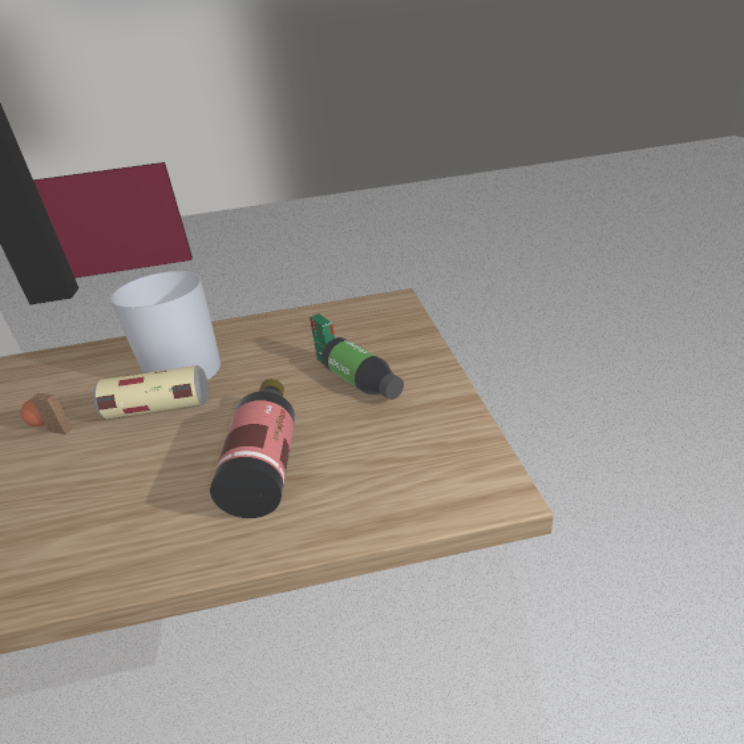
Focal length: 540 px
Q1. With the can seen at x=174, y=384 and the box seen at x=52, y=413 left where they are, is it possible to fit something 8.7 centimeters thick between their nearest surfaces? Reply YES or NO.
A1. NO

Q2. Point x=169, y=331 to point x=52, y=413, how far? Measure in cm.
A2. 17.6

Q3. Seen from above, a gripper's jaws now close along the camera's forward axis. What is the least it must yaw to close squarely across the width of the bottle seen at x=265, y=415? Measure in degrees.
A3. 89

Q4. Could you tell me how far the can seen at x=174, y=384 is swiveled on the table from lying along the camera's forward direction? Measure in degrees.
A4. 86

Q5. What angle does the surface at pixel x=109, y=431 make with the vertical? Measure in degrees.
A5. 90

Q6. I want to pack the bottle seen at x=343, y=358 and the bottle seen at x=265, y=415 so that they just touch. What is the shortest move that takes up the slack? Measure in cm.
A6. 7.9

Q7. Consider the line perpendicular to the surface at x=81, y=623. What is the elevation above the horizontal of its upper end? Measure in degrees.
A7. 1

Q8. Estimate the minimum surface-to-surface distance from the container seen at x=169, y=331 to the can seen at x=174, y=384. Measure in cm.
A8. 0.9

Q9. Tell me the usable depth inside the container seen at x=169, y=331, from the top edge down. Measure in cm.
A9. 12.6

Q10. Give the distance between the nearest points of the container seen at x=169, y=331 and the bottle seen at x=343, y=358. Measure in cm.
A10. 16.4

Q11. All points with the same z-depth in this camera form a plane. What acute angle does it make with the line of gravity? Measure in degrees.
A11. 33

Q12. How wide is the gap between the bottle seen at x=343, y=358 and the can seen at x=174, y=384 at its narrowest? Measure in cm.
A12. 16.0

